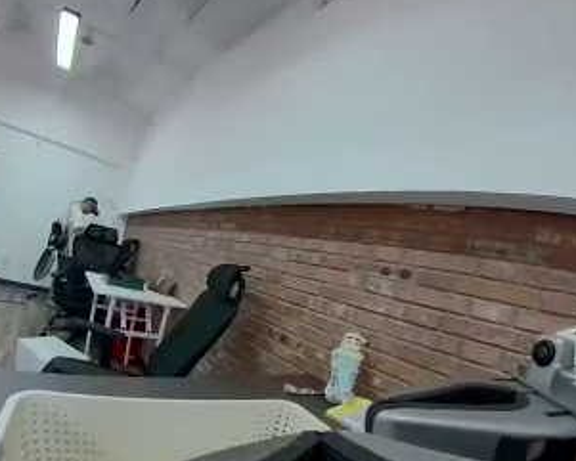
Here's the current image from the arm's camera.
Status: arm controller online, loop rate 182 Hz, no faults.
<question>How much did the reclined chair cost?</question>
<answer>Can't tell from the photo.</answer>
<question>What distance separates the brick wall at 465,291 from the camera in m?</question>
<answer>Approximately 0.72 m</answer>
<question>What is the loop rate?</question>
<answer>The loop rate is 182 Hz.</answer>
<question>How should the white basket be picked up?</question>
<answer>Grip it by its rim and lift it slowly, keeping it level.</answer>
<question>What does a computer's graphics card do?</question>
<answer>It processes and renders images for display on a screen.</answer>
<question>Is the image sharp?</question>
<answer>No, it's somewhat soft and grainy.</answer>
